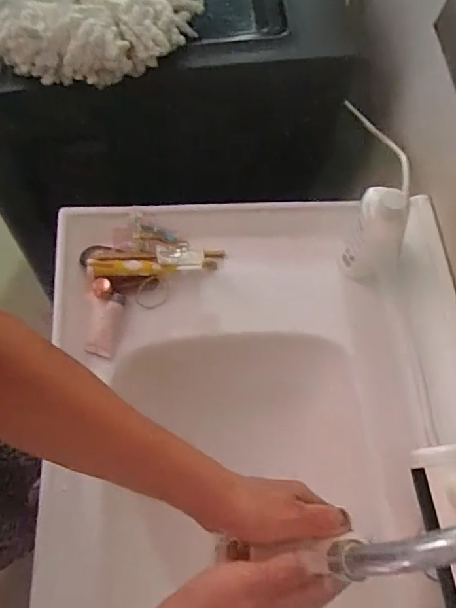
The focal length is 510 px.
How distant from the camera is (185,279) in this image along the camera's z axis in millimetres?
597

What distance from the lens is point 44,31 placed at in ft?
1.704

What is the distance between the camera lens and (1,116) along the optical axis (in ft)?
2.001

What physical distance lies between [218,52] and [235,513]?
525 millimetres

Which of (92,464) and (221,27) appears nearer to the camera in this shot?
(92,464)

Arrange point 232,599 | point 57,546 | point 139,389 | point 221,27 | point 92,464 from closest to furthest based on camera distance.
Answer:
point 232,599 < point 92,464 < point 57,546 < point 139,389 < point 221,27

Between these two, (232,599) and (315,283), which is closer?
(232,599)

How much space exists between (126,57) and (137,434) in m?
0.409

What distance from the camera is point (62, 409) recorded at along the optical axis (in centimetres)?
37.7

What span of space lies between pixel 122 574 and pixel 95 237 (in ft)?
1.167

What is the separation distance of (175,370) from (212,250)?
15.2cm

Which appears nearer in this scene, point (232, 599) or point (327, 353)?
point (232, 599)

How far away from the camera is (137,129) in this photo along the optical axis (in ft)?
2.105

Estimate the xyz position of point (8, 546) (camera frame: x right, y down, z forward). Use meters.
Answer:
(-0.325, 0.358, 0.764)

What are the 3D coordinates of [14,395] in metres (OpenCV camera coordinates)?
(-0.155, 0.066, 0.367)

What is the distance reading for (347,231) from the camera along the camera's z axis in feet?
2.048

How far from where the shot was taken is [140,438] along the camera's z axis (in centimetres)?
39.4

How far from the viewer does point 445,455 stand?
47.6 cm

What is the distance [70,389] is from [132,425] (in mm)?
54

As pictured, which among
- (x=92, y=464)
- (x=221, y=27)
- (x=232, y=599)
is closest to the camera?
(x=232, y=599)

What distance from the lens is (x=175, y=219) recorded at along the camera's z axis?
61.8cm

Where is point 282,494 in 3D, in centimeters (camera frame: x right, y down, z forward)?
(4.3, 15.1, 41.4)

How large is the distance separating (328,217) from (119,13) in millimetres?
335
